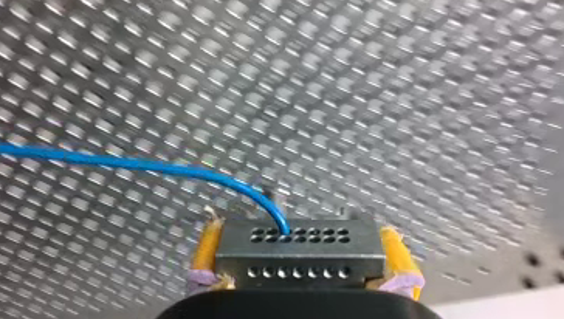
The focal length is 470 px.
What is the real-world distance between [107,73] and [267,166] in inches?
4.76

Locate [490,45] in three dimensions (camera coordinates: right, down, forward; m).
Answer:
(0.131, -0.072, 0.293)

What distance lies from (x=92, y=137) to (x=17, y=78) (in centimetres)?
5.5

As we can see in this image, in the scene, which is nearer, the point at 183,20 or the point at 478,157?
the point at 183,20

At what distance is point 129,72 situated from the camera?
296 mm

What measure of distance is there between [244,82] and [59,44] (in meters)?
0.111

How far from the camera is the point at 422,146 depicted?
0.332m

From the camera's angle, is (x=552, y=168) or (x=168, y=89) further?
(x=552, y=168)

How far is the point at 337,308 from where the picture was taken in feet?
0.260

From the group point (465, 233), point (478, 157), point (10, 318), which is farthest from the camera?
point (10, 318)

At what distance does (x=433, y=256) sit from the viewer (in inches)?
15.43

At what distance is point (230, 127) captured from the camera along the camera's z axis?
0.319m

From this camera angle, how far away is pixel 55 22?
27.8 centimetres

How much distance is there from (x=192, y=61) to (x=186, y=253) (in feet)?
0.534

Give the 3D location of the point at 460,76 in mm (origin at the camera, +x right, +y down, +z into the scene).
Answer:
(117, -54, 304)

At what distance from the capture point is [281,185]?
346 mm

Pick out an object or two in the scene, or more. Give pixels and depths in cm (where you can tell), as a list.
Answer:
- cable (121, 161)
- connector (301, 251): 11.3 cm

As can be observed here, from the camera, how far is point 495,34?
290mm
